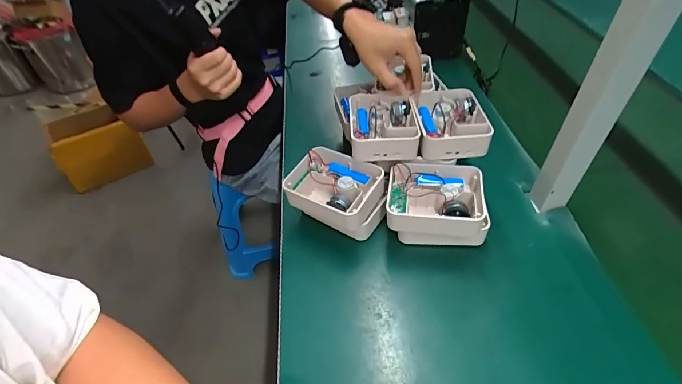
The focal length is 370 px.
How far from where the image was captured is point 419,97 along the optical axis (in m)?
0.591

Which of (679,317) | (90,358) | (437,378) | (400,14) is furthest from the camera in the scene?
(400,14)

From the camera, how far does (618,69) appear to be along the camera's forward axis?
1.327 ft

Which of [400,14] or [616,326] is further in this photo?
[400,14]

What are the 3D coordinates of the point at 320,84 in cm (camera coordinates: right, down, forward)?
(-5.5, -29.1, 100.4)

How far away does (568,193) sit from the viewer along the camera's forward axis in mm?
550

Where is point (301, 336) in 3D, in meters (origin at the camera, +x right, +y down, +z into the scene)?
(-0.050, 0.184, 0.472)

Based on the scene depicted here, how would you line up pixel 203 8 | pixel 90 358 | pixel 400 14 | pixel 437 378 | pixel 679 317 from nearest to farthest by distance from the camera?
pixel 90 358, pixel 437 378, pixel 679 317, pixel 203 8, pixel 400 14

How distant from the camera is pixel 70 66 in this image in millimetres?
1905

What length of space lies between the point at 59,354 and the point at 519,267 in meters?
0.532

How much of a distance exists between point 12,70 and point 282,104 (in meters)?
1.806

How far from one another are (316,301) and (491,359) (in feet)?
0.743

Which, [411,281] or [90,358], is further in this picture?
[411,281]

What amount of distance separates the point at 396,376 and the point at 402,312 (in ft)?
0.264

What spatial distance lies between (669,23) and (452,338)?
410 millimetres

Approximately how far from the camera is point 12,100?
2.010 m

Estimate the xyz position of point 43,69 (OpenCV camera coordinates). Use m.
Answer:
(-1.532, -0.630, 1.908)

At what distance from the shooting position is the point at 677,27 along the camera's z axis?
2.579 ft

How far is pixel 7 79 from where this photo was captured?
1.912 m

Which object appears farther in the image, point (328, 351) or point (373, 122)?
point (373, 122)

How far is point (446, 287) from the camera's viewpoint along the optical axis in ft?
1.653

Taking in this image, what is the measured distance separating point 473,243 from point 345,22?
0.397 meters

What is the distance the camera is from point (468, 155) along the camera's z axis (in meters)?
0.537
